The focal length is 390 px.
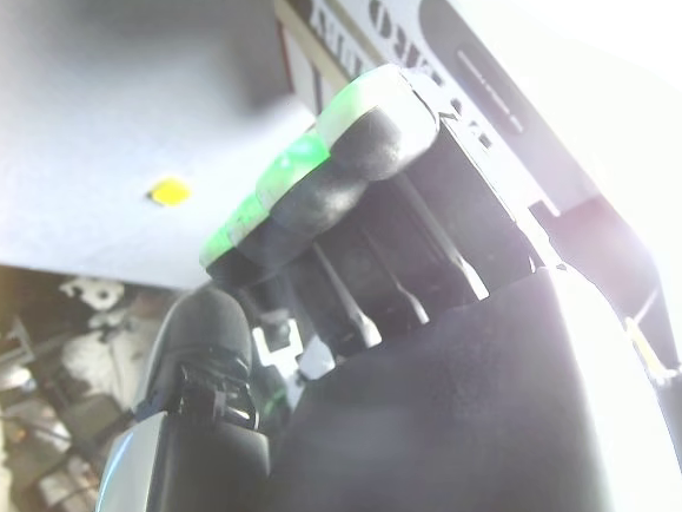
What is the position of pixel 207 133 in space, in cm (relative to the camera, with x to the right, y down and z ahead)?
(-13.5, -12.5, 41.4)

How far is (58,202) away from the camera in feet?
1.191

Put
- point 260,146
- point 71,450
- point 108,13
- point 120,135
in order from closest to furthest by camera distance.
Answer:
point 108,13 < point 120,135 < point 260,146 < point 71,450

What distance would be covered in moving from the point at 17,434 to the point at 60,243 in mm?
1959

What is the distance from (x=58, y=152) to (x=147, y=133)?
7.0 cm

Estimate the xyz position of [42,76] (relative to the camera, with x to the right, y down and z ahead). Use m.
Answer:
(-0.185, -0.112, 0.256)

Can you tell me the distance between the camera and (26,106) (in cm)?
26.6

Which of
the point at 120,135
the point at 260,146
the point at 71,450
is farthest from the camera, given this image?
the point at 71,450

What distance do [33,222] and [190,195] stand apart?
0.535 ft

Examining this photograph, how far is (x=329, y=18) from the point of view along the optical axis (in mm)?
258

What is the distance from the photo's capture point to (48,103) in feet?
0.901

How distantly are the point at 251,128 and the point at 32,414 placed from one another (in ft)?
6.823

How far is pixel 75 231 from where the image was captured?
416 millimetres

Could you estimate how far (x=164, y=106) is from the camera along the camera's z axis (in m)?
0.345

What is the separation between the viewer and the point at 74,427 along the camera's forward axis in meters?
1.819

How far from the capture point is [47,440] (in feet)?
5.921

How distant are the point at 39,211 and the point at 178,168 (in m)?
0.128

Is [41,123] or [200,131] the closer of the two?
[41,123]

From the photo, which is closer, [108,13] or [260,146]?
[108,13]

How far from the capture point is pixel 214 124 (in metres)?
0.410

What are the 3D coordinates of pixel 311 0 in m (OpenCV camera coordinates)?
(-0.019, -0.169, 0.263)

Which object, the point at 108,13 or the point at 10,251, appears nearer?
the point at 108,13

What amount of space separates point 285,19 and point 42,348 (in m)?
1.221
